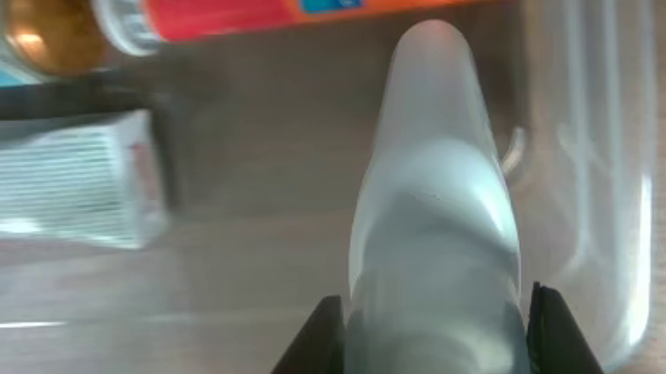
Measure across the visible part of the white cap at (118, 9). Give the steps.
Actual size ≈ 1.6 cm
Opposite edges: (97, 15), (142, 3)
Size in pixels = √((142 − 97)² + (15 − 3)²) = 47 px
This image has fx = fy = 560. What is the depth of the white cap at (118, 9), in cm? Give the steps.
Depth = focal length × actual size / size in pixels = 560 × 1.6 / 47 = 19.1 cm
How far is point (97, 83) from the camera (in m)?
0.231
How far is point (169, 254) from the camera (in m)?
0.247
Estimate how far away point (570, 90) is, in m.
0.213
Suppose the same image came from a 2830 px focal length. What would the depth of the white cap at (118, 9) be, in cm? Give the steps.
Depth = focal length × actual size / size in pixels = 2830 × 1.6 / 47 = 96.3 cm
